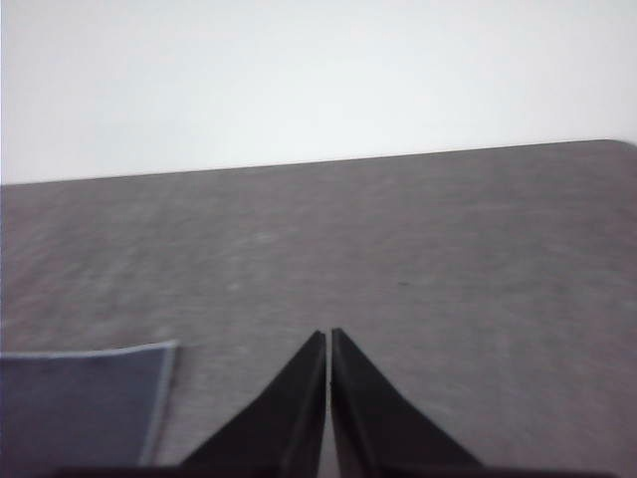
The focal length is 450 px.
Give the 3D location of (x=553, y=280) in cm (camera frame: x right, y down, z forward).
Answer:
(23.2, 4.4, 46.3)

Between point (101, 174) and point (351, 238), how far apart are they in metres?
0.47

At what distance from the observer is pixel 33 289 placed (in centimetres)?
53.4

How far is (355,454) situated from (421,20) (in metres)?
0.63

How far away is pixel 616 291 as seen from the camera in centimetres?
44.3

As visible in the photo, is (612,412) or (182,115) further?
(182,115)

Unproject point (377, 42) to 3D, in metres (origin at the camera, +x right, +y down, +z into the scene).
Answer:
(0.069, -0.268, 0.619)

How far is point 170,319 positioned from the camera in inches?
18.63

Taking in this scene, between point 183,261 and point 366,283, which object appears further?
point 183,261

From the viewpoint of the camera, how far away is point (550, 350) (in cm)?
39.6

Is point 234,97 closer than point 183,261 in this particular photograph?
No

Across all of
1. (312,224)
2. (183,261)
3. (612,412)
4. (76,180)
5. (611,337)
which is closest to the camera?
(612,412)

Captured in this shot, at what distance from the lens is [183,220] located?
2.037ft

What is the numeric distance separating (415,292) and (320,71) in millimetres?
358

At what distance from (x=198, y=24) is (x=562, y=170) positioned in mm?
539

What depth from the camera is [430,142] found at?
0.70m

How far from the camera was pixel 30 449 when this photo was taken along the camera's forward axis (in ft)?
1.21

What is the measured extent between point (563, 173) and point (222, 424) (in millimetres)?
536

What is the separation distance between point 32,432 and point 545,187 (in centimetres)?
62.4

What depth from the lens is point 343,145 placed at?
0.71 meters

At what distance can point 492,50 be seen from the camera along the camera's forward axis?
2.032 ft

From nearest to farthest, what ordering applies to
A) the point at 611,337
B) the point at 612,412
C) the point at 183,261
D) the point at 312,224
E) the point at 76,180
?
the point at 612,412
the point at 611,337
the point at 183,261
the point at 312,224
the point at 76,180

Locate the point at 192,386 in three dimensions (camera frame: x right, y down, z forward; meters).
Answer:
(-0.120, 0.133, 0.403)
